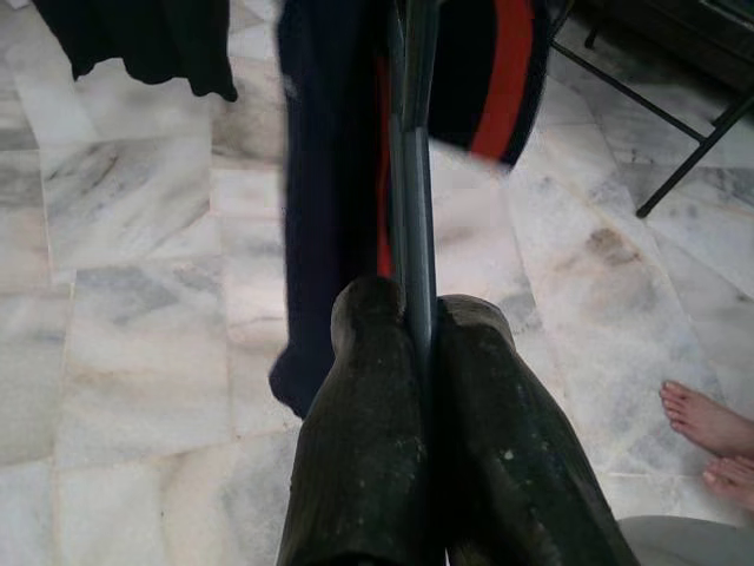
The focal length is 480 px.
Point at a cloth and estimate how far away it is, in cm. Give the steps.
Location: (166, 40)
Endpoints: (64, 50), (225, 50)
Apparent size = 225 - 64 = 161 px
Real size ~ 30.5 cm
Distance from the camera = focal length * real size / apparent size = 480 * 30.5 / 161 = 90.9 cm
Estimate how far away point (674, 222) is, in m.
1.097
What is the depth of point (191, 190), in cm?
97.0
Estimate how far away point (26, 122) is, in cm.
100.3
